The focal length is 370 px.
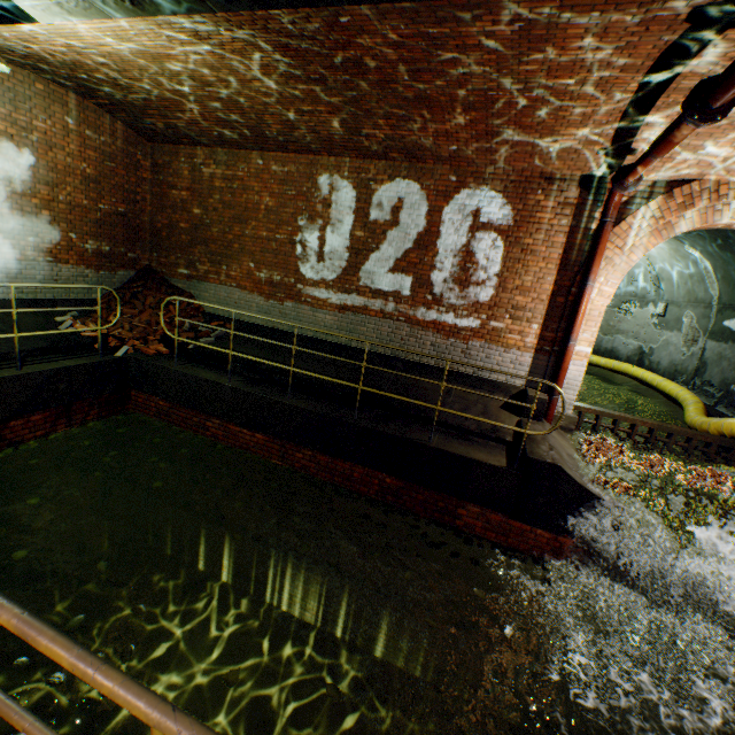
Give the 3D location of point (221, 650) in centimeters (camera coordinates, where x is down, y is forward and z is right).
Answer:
(520, 675, -269)

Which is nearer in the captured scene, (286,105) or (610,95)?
(610,95)

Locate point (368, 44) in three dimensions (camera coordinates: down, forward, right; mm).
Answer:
(-3526, 4008, 6)

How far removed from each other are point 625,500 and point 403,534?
10.5 ft

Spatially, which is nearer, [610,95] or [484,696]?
[610,95]

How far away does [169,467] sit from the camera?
24.8ft

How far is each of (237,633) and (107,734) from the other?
210 centimetres

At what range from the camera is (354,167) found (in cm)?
741

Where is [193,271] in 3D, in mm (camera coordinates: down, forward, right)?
(-2401, 9203, -4357)

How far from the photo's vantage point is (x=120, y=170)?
8453 millimetres

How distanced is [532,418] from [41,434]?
8.38 metres

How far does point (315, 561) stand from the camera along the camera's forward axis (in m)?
6.71

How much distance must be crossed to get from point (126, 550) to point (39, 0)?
9.12 metres

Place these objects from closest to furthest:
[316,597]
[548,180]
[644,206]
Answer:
[644,206], [548,180], [316,597]

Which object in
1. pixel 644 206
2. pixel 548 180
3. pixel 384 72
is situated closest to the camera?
pixel 384 72

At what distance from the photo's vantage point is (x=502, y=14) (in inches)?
122

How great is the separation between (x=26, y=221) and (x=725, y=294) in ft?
52.8

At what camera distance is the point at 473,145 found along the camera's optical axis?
6055 mm

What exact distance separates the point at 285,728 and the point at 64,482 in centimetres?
564

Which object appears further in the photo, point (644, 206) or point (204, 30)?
point (644, 206)

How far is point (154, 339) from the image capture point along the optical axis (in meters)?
8.09

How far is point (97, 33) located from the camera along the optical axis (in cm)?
455

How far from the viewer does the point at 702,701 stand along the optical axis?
511 centimetres
